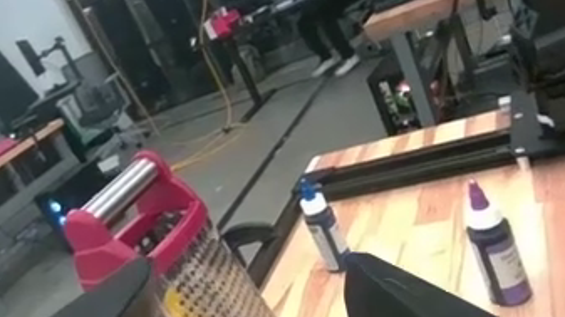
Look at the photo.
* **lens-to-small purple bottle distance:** 461 millimeters
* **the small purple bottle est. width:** 32 millimeters
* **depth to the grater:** 428 millimeters
